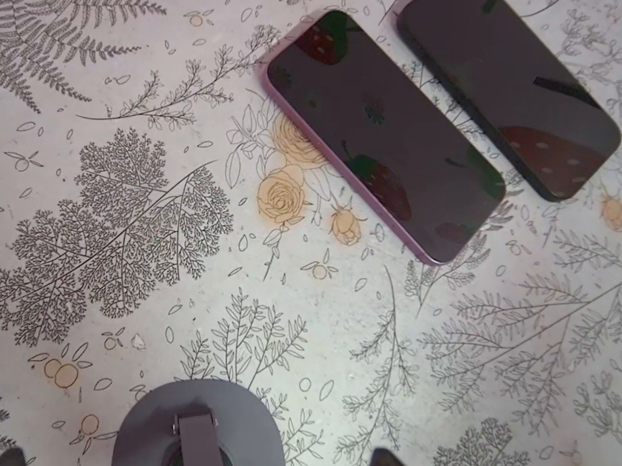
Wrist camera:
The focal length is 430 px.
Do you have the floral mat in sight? yes
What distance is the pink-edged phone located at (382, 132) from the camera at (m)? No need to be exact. 0.25
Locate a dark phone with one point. (509, 82)
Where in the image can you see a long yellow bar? not in the image
